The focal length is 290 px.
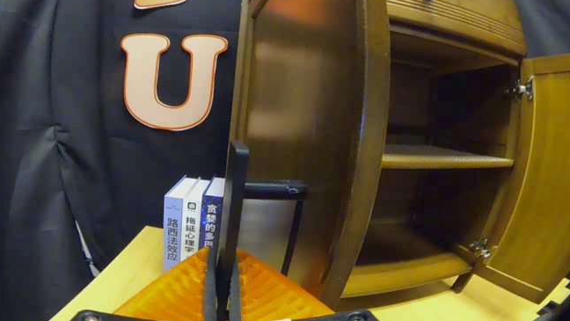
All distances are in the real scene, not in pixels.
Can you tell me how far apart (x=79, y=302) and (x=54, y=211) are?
466mm

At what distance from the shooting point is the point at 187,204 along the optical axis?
1.550ft

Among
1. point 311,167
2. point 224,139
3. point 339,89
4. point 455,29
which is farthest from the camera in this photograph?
point 224,139

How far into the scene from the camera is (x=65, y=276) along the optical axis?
663 mm

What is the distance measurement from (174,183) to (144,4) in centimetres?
61.6

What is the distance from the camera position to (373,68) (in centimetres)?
12.0

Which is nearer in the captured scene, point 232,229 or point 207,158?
point 232,229

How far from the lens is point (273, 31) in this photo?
25.4cm

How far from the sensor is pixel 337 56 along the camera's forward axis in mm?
143

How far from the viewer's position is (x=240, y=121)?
349 mm

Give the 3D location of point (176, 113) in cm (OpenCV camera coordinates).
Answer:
(-29.2, -13.9, 70.8)

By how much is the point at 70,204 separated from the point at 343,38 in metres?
0.942

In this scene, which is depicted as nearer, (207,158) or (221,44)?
(221,44)

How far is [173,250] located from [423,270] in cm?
53.1

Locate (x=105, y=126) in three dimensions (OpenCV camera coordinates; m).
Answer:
(-0.549, -0.104, 0.736)

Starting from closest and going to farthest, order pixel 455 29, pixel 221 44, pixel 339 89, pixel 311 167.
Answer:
pixel 339 89
pixel 311 167
pixel 455 29
pixel 221 44

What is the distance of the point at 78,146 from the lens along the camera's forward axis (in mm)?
697

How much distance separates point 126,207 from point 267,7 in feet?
2.717

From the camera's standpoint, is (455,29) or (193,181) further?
(193,181)

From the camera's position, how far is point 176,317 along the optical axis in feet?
0.264

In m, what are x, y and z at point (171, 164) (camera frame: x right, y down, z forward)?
(-0.322, 0.021, 0.764)

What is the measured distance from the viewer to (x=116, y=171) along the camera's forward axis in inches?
30.41

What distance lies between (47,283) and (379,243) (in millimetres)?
1005
